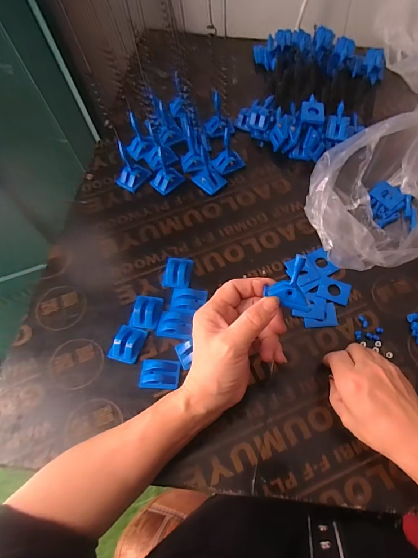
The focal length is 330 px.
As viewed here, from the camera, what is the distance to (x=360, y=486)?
0.939 ft

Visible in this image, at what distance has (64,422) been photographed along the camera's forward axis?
1.223 ft

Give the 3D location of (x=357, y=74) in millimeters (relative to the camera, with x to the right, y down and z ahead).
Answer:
(272, -354, 638)

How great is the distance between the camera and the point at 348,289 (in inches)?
16.31

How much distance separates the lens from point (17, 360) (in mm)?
421

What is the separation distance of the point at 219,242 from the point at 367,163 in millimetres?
232

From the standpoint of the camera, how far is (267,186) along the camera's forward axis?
20.70 inches

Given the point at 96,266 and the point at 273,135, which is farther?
the point at 273,135

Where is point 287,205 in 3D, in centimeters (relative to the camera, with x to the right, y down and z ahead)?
(12.0, -10.3, 50.5)

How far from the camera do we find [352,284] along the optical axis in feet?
1.374

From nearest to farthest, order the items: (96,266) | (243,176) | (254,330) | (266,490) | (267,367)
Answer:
(254,330), (266,490), (267,367), (96,266), (243,176)

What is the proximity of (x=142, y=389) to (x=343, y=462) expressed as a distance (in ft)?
0.796

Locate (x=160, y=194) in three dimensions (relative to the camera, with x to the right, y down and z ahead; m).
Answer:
(-0.068, -0.118, 0.546)

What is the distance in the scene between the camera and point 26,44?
62.1cm

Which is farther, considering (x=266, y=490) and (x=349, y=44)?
(x=349, y=44)

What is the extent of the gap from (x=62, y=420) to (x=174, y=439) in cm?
16.1

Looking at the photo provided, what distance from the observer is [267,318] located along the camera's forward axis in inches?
10.83

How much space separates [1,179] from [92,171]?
0.278 metres

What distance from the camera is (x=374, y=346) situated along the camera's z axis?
367mm

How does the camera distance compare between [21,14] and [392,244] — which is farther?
[21,14]

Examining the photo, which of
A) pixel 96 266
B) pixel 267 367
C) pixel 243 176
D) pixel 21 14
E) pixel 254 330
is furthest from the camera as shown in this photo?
pixel 21 14

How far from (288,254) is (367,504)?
32.1 cm

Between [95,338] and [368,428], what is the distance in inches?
12.91
